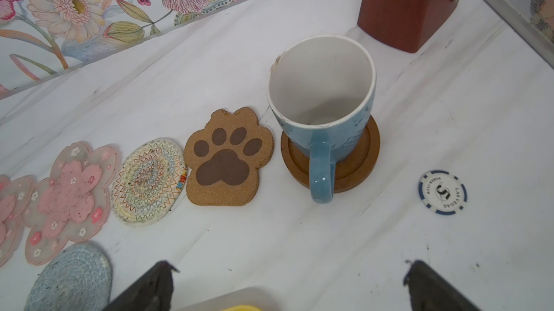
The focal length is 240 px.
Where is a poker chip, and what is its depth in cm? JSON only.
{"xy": [442, 191], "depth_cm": 22.8}
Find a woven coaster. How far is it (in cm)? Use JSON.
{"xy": [149, 180], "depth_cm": 30.3}
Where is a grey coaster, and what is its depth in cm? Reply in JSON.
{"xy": [65, 298], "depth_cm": 26.2}
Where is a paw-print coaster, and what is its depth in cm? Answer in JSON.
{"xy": [226, 158], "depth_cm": 29.3}
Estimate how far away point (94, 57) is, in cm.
49.3
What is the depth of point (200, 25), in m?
0.424
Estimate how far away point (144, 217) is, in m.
0.283
